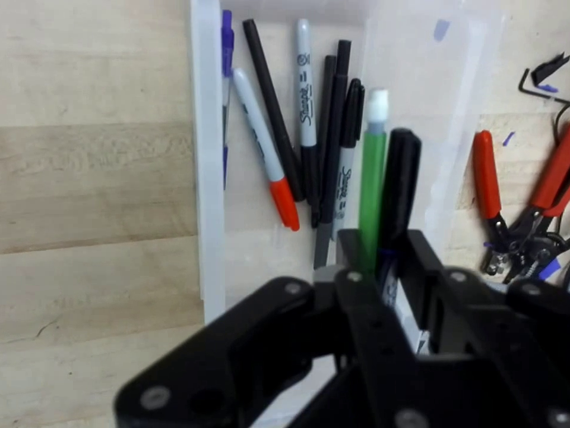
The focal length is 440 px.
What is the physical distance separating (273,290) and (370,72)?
0.820ft

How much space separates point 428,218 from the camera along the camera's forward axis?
0.396 m

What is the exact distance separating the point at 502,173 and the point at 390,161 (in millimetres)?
309

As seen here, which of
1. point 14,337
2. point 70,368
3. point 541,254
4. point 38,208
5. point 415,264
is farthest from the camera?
point 541,254

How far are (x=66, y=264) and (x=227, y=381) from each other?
29.4cm

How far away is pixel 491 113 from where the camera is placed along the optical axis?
1.218ft

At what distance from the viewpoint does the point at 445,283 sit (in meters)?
0.124

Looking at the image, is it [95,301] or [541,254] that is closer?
[95,301]

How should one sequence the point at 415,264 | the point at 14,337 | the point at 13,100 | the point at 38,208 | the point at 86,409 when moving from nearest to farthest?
1. the point at 415,264
2. the point at 13,100
3. the point at 38,208
4. the point at 14,337
5. the point at 86,409

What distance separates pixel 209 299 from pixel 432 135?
0.234 metres

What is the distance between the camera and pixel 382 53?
1.047ft

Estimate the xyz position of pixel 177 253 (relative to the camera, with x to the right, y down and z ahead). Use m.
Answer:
(-0.087, 0.032, 0.357)

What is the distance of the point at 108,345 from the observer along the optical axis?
38.2 centimetres

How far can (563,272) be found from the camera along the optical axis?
0.489 meters

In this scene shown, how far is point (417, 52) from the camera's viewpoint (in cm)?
32.6

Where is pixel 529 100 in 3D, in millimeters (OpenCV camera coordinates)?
(215, -99, 374)

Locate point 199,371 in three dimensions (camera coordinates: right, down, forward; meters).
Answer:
(-0.017, 0.032, 0.089)

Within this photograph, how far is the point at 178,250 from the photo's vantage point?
356 mm

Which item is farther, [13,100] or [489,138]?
[489,138]

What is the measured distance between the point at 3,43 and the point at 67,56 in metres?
0.034

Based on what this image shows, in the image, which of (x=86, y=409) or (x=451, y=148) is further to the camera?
(x=86, y=409)

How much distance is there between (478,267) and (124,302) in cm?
34.8

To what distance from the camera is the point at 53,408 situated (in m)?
0.397
